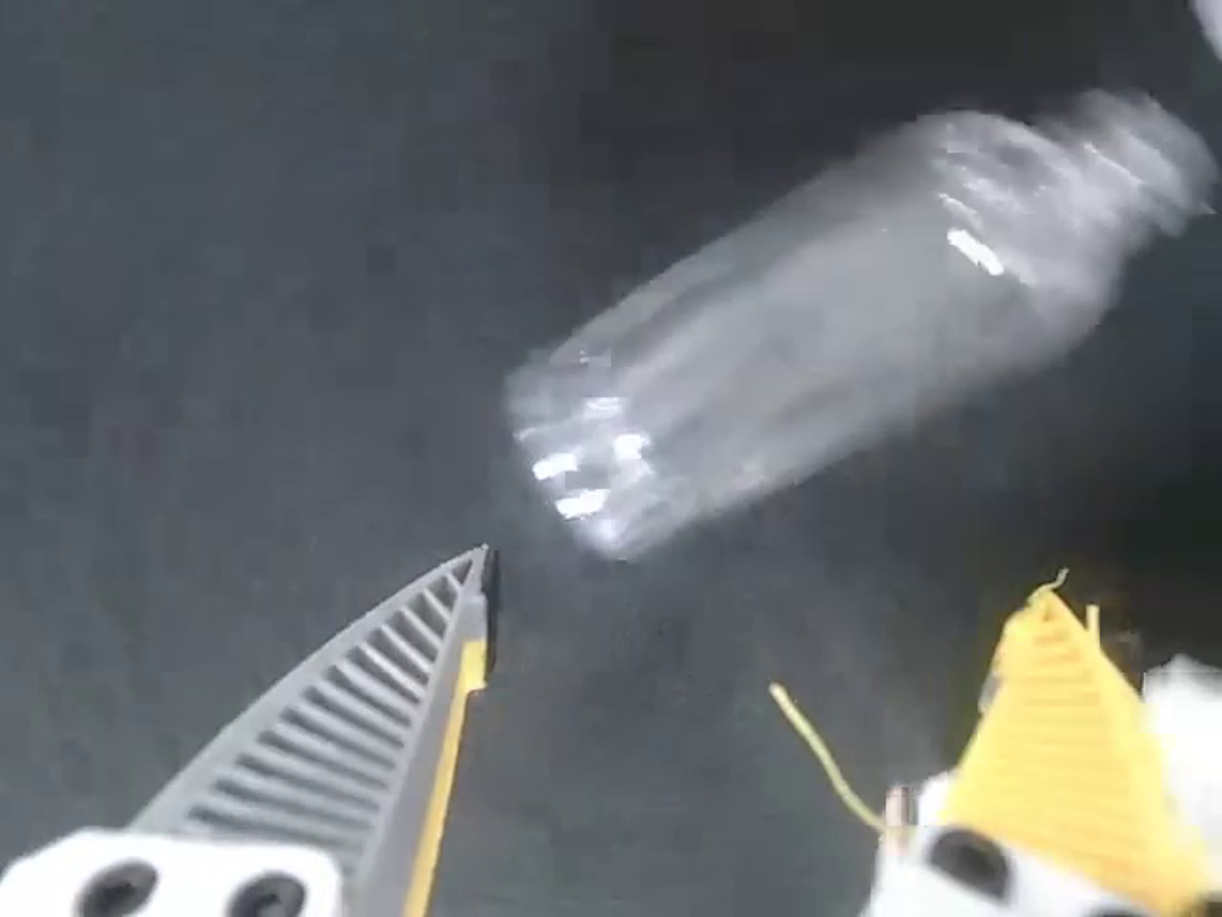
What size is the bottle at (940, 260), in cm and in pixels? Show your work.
Real span: about 14.2 cm
Endpoints: (527, 458), (1197, 139)
Apparent span = sqrt((1197 - 527)^2 + (458 - 139)^2) = 742 px
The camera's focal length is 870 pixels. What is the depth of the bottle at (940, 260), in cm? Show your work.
Distance = focal length * real span / apparent span = 870 * 14.2 / 742 = 16.6 cm
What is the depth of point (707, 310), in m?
0.18
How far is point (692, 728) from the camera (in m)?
0.21
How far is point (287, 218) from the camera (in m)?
0.18
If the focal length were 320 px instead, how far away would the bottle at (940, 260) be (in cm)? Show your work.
Distance = focal length * real span / apparent span = 320 * 14.2 / 742 = 6.1 cm
